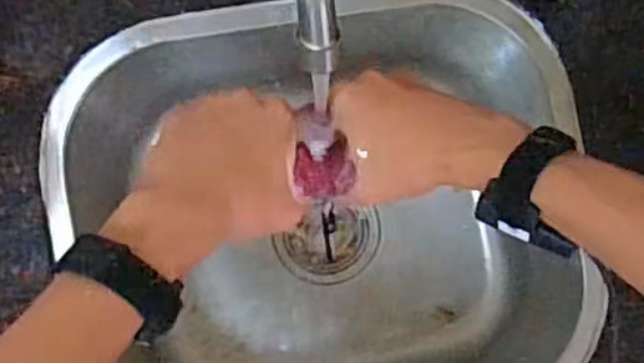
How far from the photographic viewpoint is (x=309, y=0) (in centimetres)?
38.3

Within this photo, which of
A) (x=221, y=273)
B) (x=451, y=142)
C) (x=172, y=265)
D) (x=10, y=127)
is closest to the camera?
(x=172, y=265)

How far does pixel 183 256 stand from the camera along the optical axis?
430 millimetres

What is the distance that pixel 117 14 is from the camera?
65.3 cm

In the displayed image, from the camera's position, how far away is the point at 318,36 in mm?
397

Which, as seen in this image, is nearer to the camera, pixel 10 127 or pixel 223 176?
pixel 223 176

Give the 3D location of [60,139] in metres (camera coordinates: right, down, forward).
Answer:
(-0.196, -0.032, 0.634)

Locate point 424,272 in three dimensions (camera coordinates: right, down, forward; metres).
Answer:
(0.108, 0.096, 0.832)

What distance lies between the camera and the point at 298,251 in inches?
33.23

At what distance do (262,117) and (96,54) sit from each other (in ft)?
0.699

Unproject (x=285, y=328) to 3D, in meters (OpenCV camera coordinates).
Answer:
(-0.037, 0.154, 0.841)

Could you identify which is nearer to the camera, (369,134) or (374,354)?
(369,134)

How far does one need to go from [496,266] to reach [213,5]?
0.383 meters

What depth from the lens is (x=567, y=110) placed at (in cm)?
66.0

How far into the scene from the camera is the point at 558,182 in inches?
17.23

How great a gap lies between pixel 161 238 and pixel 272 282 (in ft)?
1.384

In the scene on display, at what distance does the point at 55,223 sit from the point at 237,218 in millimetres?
235

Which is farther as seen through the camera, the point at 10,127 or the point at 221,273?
the point at 221,273

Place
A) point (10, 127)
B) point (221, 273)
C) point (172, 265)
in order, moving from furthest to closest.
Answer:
1. point (221, 273)
2. point (10, 127)
3. point (172, 265)

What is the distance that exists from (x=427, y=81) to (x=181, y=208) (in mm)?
431

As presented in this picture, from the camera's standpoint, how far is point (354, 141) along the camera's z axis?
50.8cm

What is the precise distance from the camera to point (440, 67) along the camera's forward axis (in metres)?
0.801

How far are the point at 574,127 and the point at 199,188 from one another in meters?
0.356
